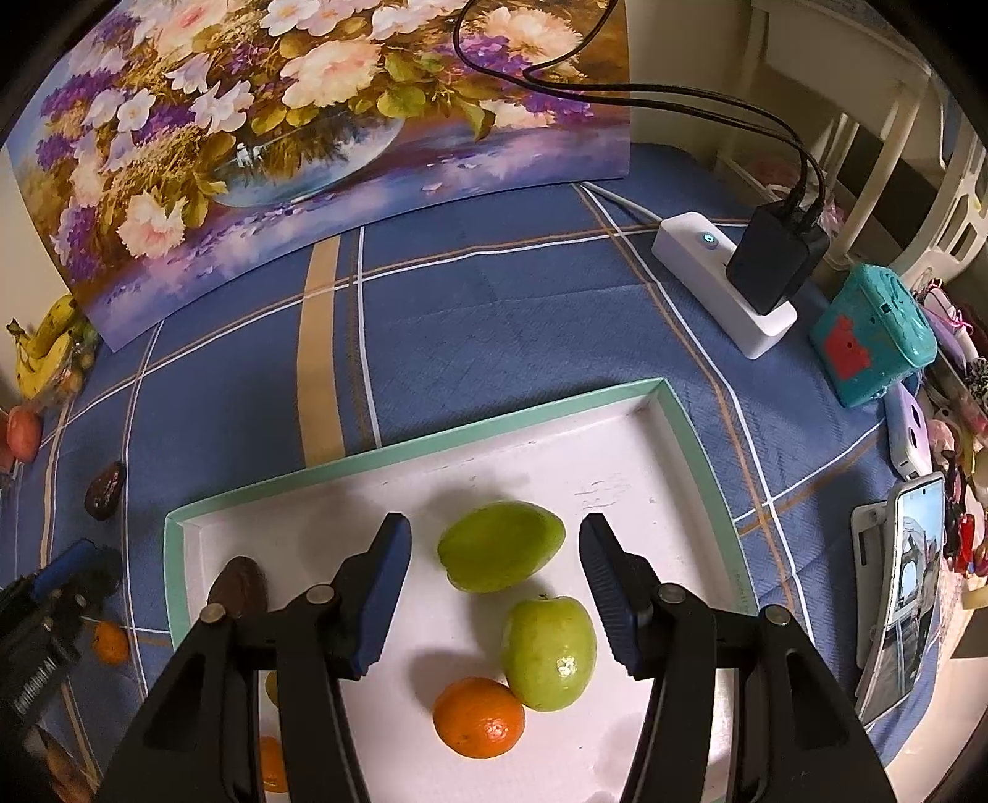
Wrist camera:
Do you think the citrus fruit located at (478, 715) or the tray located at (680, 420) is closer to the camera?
Looks like the citrus fruit.

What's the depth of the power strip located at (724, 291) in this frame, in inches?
That's 8.0 inches.

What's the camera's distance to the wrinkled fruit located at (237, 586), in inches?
It's about 5.8 inches away.

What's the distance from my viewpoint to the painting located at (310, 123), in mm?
It's roughly 195 millimetres from the lens.

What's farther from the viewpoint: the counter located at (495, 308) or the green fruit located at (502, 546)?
Looks like the counter.

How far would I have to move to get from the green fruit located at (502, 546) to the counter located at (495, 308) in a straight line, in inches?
Roughly 5.8 inches.

